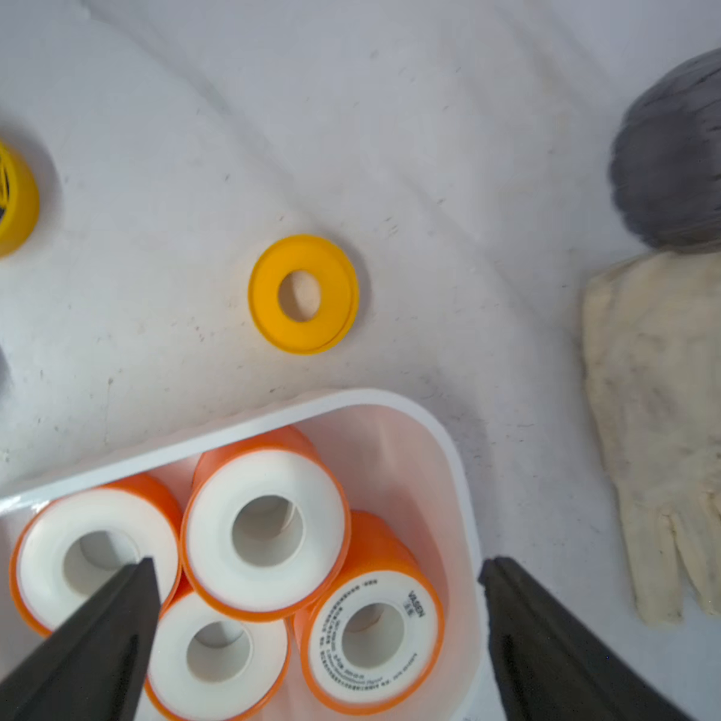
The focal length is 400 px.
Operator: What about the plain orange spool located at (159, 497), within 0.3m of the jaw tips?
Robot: yes
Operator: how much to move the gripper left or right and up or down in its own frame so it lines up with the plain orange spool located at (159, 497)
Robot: 0.077m to the left and 0.059m down
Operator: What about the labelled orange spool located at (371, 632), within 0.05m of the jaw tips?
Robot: no
